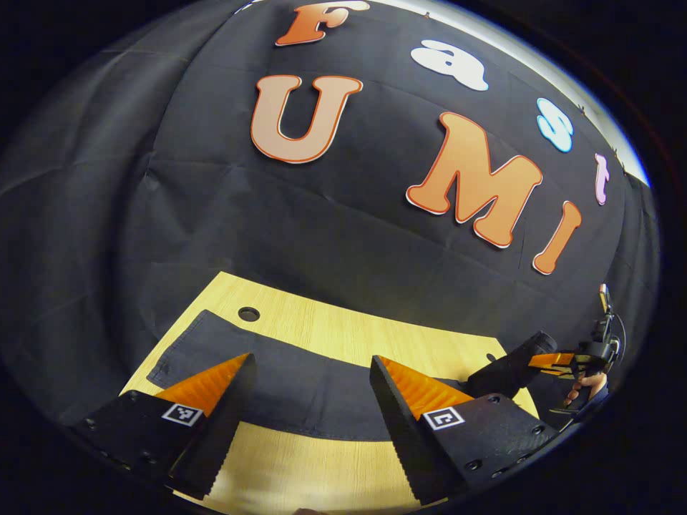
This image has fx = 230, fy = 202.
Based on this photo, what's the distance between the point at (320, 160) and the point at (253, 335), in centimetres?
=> Straight line: 50.6 centimetres.
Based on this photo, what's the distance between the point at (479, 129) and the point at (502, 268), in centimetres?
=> Straight line: 47.5 centimetres.
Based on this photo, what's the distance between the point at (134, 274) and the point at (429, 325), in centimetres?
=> Straight line: 104.8 centimetres.
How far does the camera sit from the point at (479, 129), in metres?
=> Depth: 0.439 metres.
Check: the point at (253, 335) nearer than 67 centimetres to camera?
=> yes
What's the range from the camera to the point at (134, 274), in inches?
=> Close to 21.0 inches.
